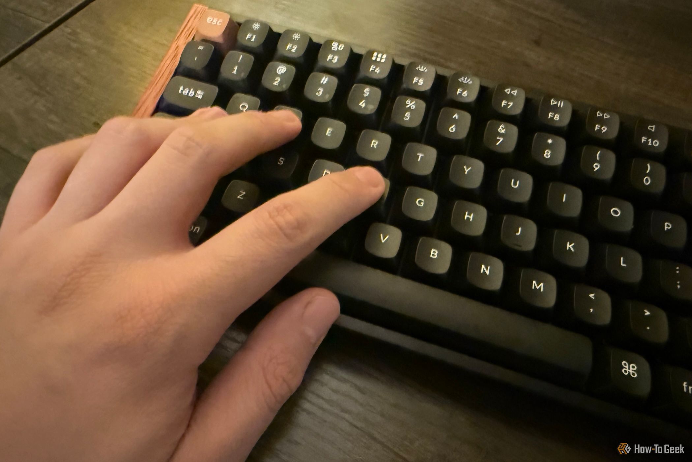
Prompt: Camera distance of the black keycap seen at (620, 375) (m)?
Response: I'd say 0.163 metres.

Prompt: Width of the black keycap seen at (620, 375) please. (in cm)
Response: It's about 1.9 centimetres across.

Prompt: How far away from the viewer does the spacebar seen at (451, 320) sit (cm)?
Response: Somewhere near 17.0 centimetres.

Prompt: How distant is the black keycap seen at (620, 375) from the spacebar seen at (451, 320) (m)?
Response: It comes to 0.052 metres.

